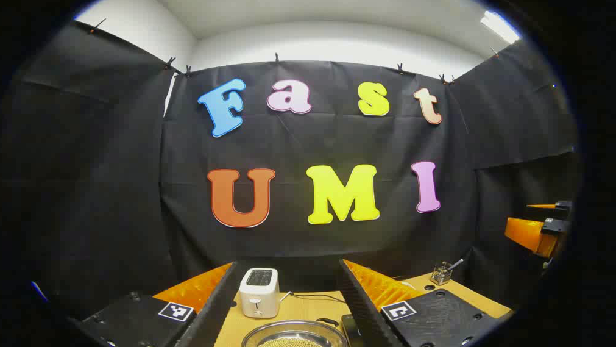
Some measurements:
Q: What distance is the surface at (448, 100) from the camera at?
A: Estimated at 38.1 in.
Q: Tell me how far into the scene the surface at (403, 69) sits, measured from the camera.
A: It's about 45.6 in away.
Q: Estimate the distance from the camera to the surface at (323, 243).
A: It's about 32.0 in away.
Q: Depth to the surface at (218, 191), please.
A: The camera is 31.0 in from the surface at (218, 191).
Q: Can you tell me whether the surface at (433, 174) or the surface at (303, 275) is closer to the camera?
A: The surface at (303, 275) is closer to the camera.
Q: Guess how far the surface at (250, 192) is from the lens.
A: 32.2 in, roughly.
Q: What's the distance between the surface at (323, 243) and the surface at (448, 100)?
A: It's about 50.0 in.
